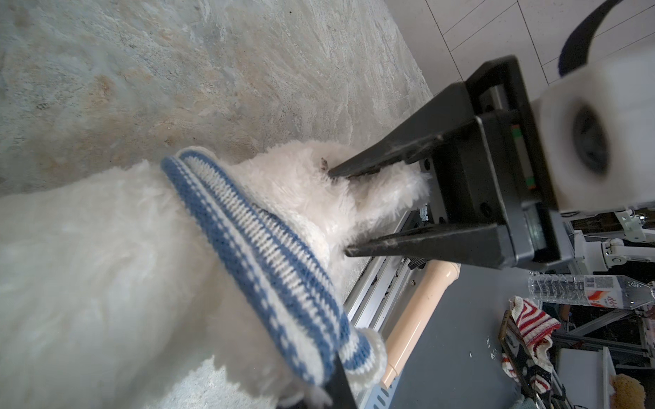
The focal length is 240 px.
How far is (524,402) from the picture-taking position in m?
0.52

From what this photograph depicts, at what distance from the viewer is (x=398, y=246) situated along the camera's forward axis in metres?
0.13

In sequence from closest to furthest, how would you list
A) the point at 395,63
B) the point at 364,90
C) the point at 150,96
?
the point at 150,96 → the point at 364,90 → the point at 395,63

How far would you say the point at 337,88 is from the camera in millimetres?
380

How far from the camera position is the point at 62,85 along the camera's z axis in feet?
0.59

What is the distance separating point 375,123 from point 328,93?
10.3 cm

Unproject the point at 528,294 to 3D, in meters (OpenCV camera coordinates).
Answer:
(0.567, 0.239, 0.683)

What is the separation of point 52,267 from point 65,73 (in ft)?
0.75

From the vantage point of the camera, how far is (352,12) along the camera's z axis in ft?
1.47

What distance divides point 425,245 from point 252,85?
0.27 m

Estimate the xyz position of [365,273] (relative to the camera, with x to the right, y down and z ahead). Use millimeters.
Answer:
(55, 97, 346)

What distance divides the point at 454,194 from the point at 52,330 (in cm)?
18.0

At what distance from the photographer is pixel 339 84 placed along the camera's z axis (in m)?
0.38

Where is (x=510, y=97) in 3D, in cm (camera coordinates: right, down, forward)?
(8.9, -4.9, 12.4)

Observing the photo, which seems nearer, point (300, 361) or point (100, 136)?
point (300, 361)

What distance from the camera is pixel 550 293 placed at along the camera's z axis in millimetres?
667

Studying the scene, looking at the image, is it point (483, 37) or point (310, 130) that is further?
point (483, 37)

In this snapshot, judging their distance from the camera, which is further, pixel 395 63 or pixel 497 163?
pixel 395 63

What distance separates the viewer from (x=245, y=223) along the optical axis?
0.08m

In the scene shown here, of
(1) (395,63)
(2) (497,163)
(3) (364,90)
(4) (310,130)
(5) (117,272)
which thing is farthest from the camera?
(1) (395,63)

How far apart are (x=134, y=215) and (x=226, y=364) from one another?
0.181 ft

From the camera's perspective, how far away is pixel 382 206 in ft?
0.43

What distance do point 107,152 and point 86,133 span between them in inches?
0.73
